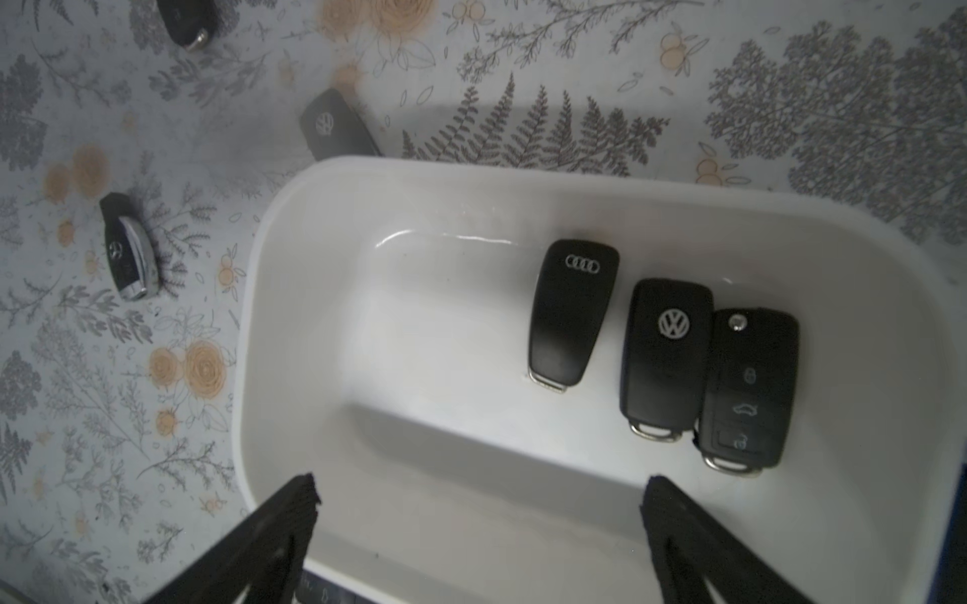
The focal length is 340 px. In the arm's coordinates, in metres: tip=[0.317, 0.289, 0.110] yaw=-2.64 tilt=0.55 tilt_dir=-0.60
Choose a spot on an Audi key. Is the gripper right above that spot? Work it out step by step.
Audi key: pixel (579, 269)
Going straight down, the gripper lands at: (524, 407)
Gap right in the picture ≈ 0.028 m
Gap up in the picture ≈ 0.066 m
Picture right, in the arm's axes = (cos(yaw), sin(yaw)) = (cos(-2.64), sin(-2.64)) = (-0.877, -0.481)
Picture up, in the arm's axes = (-sin(yaw), cos(yaw)) = (0.481, -0.877)
Move = gap right · picture right + gap up · picture up = 0.028 · (-0.877, -0.481) + 0.066 · (0.481, -0.877) = (0.007, -0.071) m
Target = tip + move = (0.317, 0.289) + (0.007, -0.071) = (0.324, 0.218) m
Distance to move = √(0.007² + (-0.071)²) = 0.071 m
Lined up (within 0.02 m)? 0.071 ≥ 0.02, so no
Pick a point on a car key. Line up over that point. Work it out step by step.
Car key: pixel (670, 315)
Going straight down, the gripper lands at: (524, 407)
Gap right in the picture ≈ 0.066 m
Gap up in the picture ≈ 0.047 m
Picture right, in the arm's axes = (cos(yaw), sin(yaw)) = (cos(-2.64), sin(-2.64)) = (-0.877, -0.481)
Picture up, in the arm's axes = (-sin(yaw), cos(yaw)) = (0.481, -0.877)
Move = gap right · picture right + gap up · picture up = 0.066 · (-0.877, -0.481) + 0.047 · (0.481, -0.877) = (-0.035, -0.073) m
Target = tip + move = (0.317, 0.289) + (-0.035, -0.073) = (0.282, 0.216) m
Distance to move = √((-0.035)² + (-0.073)²) = 0.081 m
Lined up to begin with (within 0.02 m)? 0.081 ≥ 0.02, so no
